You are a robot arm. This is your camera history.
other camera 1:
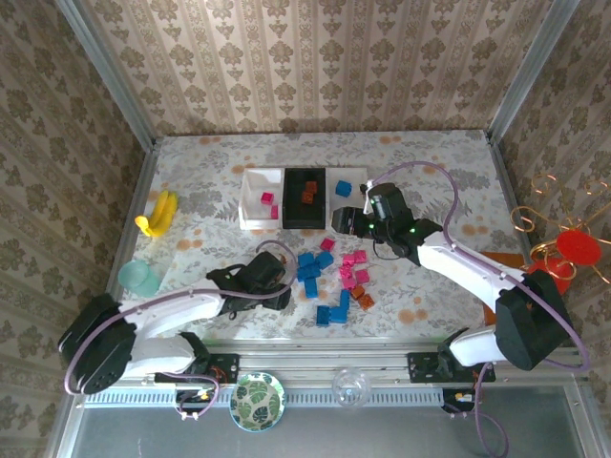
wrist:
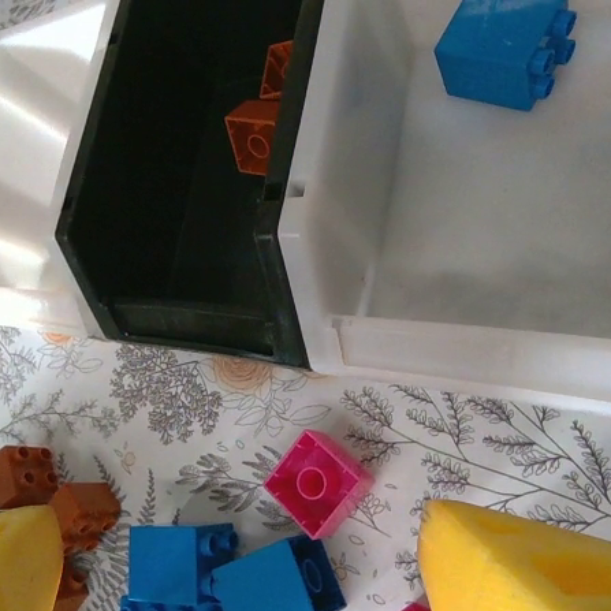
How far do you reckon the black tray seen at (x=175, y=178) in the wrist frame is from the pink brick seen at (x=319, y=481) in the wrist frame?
approximately 18.5 cm
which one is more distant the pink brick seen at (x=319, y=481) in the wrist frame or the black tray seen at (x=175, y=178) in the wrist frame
the black tray
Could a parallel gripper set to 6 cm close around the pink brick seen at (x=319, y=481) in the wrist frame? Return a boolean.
true
